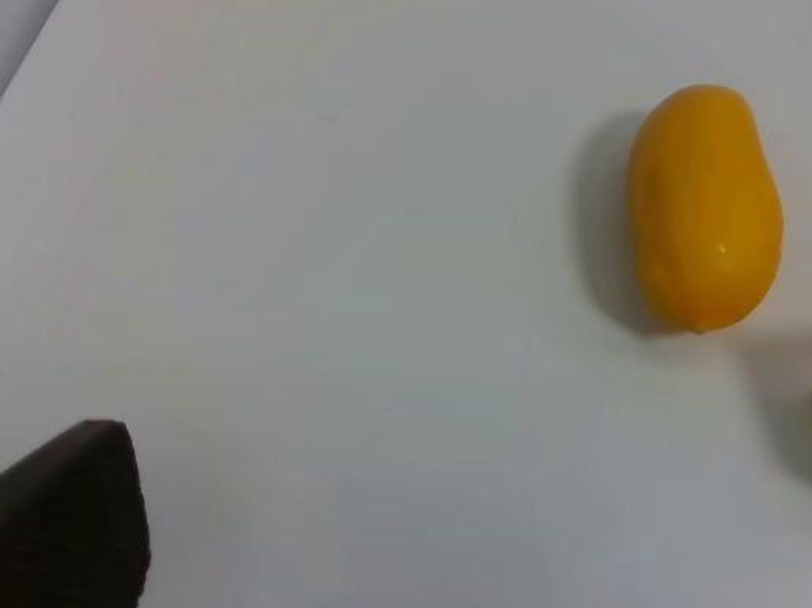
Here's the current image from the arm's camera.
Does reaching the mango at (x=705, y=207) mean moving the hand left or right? From the hand's current position, the mango at (x=705, y=207) is to the right.
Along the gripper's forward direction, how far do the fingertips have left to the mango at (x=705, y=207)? The fingertips would draw even with the mango at (x=705, y=207) after a forward move of 14.4 centimeters.
